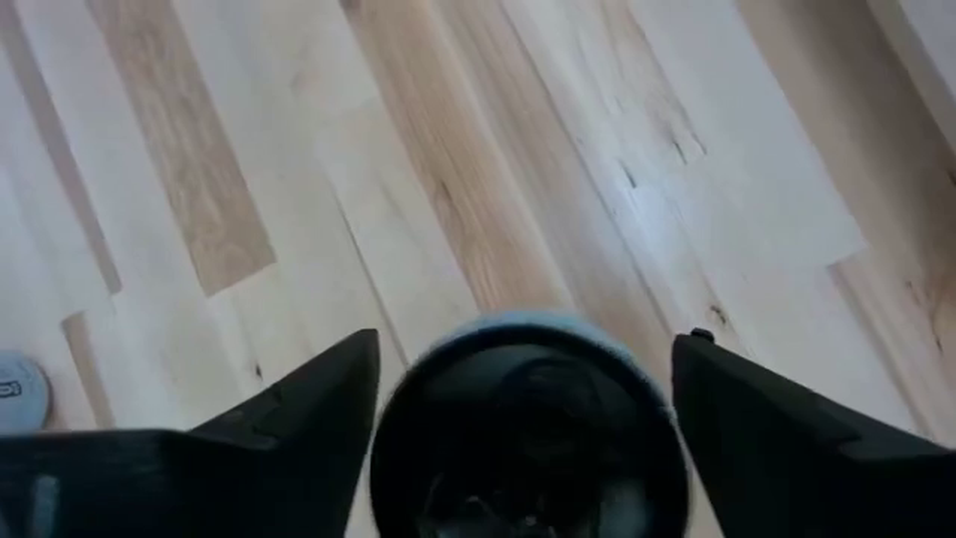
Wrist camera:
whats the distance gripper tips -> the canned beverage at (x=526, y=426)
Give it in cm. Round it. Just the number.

2

